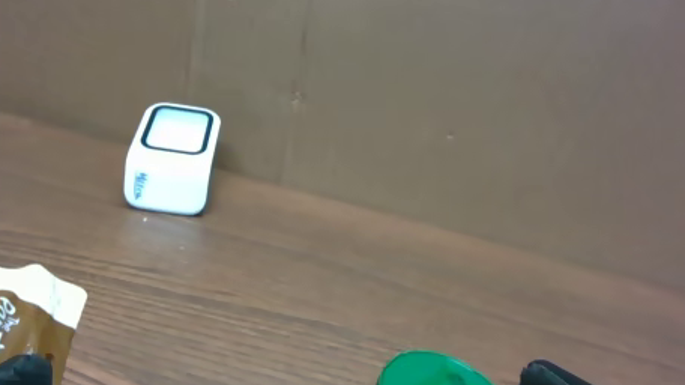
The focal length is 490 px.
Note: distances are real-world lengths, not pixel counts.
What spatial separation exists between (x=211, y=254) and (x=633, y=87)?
46.2 centimetres

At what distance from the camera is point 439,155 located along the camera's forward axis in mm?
600

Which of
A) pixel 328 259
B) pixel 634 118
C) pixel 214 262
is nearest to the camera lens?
pixel 214 262

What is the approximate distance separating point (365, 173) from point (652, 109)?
30.8 cm

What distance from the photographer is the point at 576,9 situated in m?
0.524

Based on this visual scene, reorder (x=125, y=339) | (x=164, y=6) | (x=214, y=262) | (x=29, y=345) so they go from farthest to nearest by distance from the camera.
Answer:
1. (x=164, y=6)
2. (x=214, y=262)
3. (x=125, y=339)
4. (x=29, y=345)

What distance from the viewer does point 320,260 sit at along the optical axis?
497 mm

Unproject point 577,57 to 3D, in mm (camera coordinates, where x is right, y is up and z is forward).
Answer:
(242, 139, 538)

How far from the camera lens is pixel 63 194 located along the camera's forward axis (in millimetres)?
503

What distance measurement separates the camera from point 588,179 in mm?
577

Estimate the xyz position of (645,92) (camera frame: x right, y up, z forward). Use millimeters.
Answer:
(307, 102, 538)

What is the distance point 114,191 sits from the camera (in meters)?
0.536

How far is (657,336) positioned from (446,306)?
0.212 meters

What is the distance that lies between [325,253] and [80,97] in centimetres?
44.5

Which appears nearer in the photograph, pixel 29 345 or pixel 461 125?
pixel 29 345

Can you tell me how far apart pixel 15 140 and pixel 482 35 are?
59.4cm

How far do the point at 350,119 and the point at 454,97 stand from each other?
122mm

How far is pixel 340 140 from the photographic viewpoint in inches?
24.29

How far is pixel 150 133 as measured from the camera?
0.525 meters

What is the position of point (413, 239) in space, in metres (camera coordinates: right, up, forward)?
(0.082, -0.056, 0.586)

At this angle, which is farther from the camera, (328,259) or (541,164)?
(541,164)

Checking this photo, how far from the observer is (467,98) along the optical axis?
57.2 cm

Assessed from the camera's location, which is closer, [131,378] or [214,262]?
[131,378]
